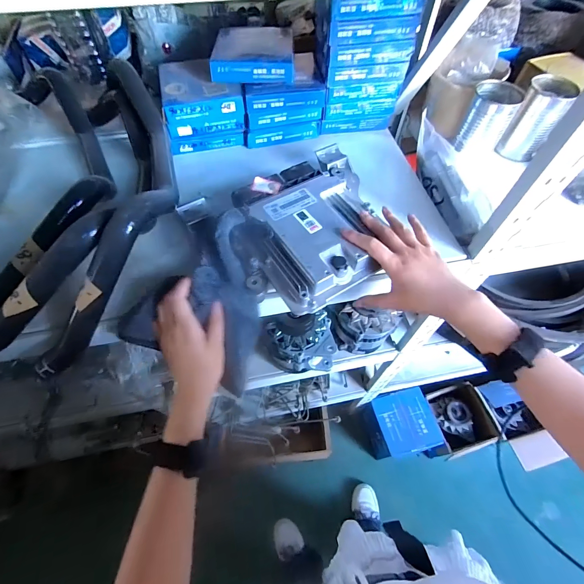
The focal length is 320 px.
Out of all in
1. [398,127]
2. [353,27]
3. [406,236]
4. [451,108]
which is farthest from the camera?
[398,127]

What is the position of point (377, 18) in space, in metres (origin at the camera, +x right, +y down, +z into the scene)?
(0.122, -0.388, 0.461)

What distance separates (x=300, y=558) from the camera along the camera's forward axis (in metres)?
1.115

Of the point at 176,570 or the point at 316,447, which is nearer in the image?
the point at 176,570

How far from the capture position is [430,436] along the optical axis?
1151 millimetres

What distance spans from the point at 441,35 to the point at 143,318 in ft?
1.856

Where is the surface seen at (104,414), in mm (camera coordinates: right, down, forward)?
(-413, 269, 714)

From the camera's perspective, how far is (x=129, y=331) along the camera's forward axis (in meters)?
0.380

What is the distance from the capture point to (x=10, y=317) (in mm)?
366

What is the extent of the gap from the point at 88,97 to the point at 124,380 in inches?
23.24

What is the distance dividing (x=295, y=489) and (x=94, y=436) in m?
0.708

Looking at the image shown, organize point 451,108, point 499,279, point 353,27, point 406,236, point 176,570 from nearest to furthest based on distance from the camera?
1. point 176,570
2. point 406,236
3. point 353,27
4. point 451,108
5. point 499,279

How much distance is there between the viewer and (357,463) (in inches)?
50.99

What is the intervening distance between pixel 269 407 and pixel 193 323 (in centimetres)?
72.1

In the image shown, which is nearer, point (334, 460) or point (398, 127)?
point (398, 127)

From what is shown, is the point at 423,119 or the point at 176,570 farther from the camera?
the point at 423,119

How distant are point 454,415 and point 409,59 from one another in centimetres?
118.8

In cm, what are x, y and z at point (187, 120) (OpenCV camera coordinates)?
(-17.6, -28.8, 54.4)

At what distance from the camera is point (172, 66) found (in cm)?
57.2

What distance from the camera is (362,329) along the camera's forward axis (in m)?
0.666

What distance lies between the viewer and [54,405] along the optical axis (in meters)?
0.702

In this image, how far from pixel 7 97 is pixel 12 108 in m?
0.023

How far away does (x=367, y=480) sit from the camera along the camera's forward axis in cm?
128.6
